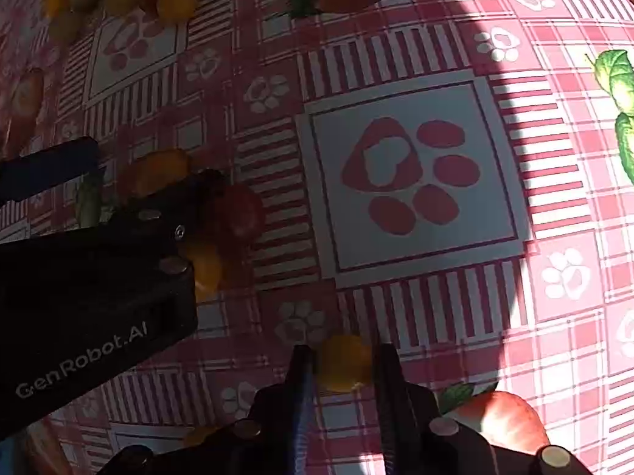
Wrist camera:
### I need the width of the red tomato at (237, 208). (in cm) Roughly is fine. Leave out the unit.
2

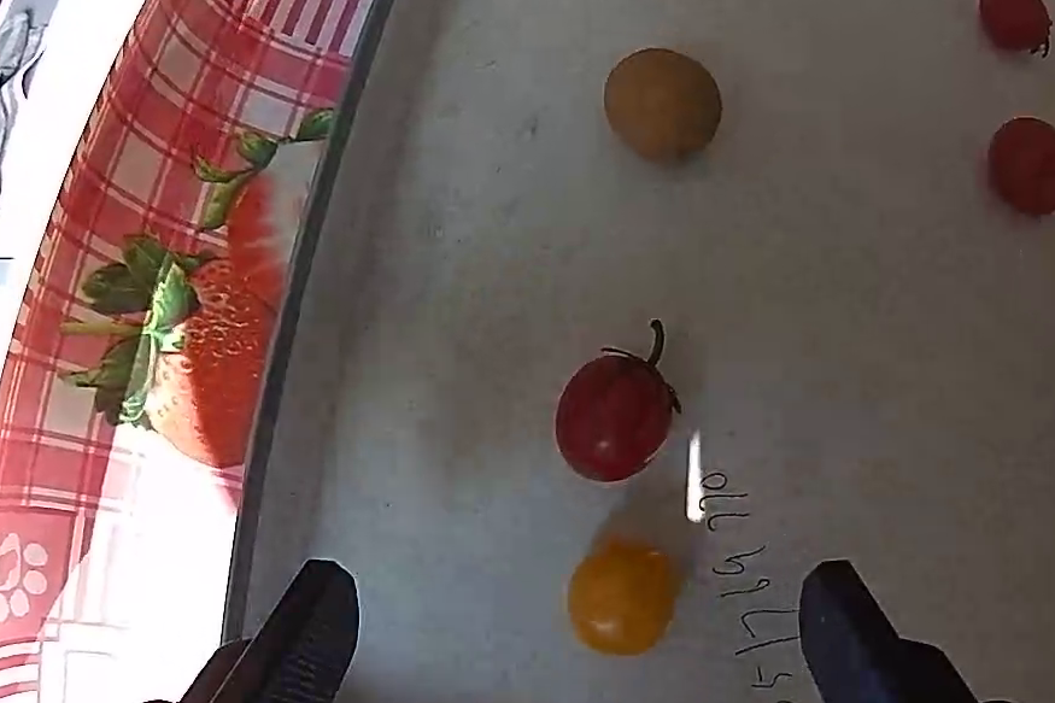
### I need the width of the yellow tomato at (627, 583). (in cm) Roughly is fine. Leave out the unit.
2

